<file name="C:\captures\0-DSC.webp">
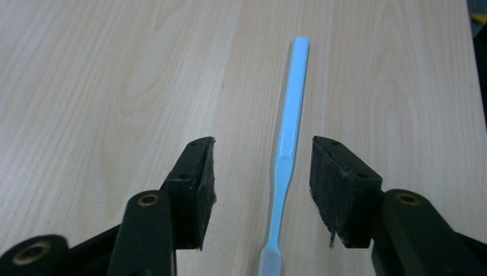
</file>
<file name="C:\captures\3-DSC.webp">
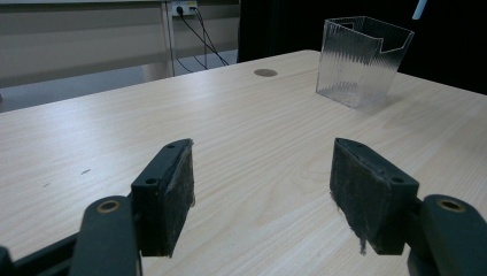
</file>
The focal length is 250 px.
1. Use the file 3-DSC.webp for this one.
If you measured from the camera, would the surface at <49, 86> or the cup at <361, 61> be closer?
The cup at <361, 61>, by the look of it.
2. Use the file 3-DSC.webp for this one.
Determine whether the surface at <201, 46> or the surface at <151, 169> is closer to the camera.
It looks like the surface at <151, 169> is nearer.
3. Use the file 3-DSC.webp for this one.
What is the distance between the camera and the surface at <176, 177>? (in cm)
Roughly 7.9cm.
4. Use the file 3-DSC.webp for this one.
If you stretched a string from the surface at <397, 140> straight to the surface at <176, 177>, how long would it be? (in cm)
I get 31.8cm.
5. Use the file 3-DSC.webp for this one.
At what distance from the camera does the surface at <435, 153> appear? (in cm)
Looks like 29.3cm.
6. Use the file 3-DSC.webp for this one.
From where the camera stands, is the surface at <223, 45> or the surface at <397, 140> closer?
Pretty sure it's the surface at <397, 140>.
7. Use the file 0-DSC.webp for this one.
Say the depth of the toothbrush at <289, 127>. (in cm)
17.4cm.
